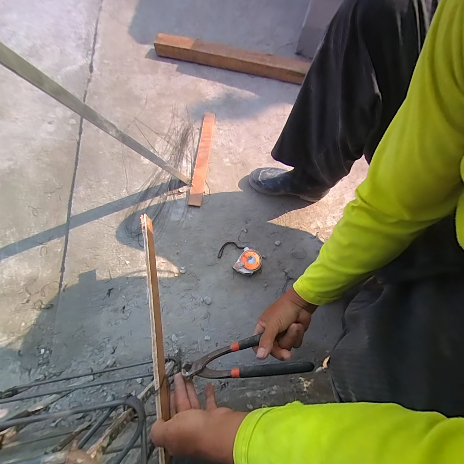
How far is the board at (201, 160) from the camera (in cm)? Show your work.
Edges: (211, 113), (194, 206)
Real span ≈ 32.4 cm
Apparent span = √((211 − 194)² + (206 − 113)²) = 95 px
Focal length ≈ 210 px
Depth = focal length × real span / apparent span = 210 × 32.4 / 95 = 71.6 cm
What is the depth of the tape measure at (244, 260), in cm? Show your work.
Edges: (219, 250), (261, 267)
Real span ≈ 12.8 cm
Apparent span = √((261 − 219)² + (267 − 250)²) = 45 px
Depth = focal length × real span / apparent span = 210 × 12.8 / 45 = 59.7 cm
